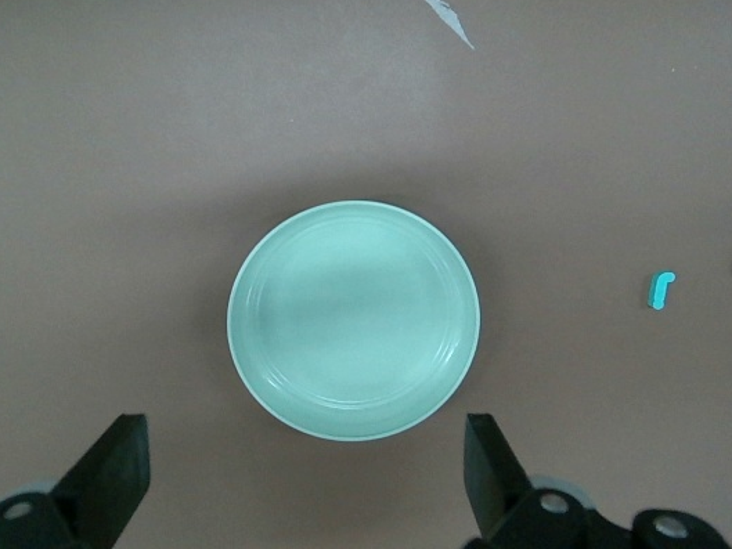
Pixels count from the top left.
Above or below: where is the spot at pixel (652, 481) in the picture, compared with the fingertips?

Below

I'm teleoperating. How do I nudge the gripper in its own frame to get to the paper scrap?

Right by 8.0cm, then up by 20.8cm, then forward by 26.0cm

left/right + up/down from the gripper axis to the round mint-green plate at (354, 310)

Right by 2.0cm, then down by 3.4cm

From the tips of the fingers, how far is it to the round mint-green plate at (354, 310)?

Approx. 27.8cm

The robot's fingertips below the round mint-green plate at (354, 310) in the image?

Yes

